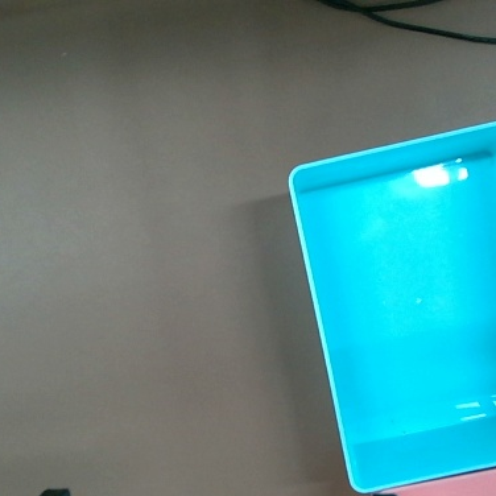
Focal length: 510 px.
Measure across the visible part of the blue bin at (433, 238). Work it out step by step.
Actual size ≈ 32.2 cm
Edges: (416, 139), (481, 468)
Size in the image = sqrt((481 - 416)^2 + (468 - 139)^2) = 335 px
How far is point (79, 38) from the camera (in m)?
0.559
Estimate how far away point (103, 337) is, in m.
0.591
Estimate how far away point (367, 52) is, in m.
0.552
